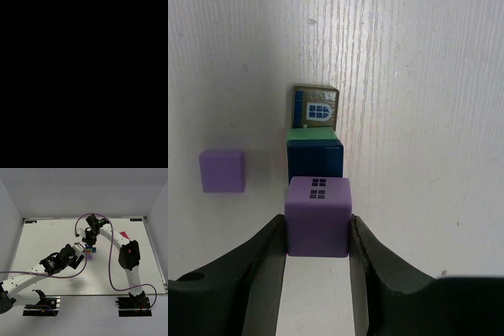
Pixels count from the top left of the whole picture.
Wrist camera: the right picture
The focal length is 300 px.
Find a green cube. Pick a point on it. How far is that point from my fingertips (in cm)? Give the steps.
Where the fingertips would meet: at (319, 221), depth ≈ 14.9 cm
Green cube: at (310, 135), depth ≈ 17.5 cm
Ahead = object depth - fingertip depth = 17.5 - 14.9 = 2.6 cm
Right of the fingertips ≈ -0.6 cm
Down from the fingertips ≈ -4.7 cm
Total distance = sqrt(ahead^2 + right^2 + down^2) = sqrt(2.6^2 + (-0.6)^2 + (-4.7)^2) = 5.4 cm
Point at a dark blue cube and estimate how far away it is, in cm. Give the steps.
Pixel: (314, 160)
Opposite edges: (288, 160), (343, 159)
Apparent size = sqrt((343 - 288)^2 + (160 - 159)^2) = 55 px
Actual size ≈ 2.9 cm
Distance from the camera = focal length * actual size / apparent size = 300 * 2.9 / 55 = 15.8 cm
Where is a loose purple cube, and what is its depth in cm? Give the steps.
Pixel: (222, 170)
Opposite edges: (200, 171), (244, 171)
Apparent size = 244 - 200 = 44 px
Actual size ≈ 3.1 cm
Distance from the camera = focal length * actual size / apparent size = 300 * 3.1 / 44 = 21.1 cm
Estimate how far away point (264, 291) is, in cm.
9.3
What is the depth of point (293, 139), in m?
0.165
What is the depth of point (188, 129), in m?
0.216
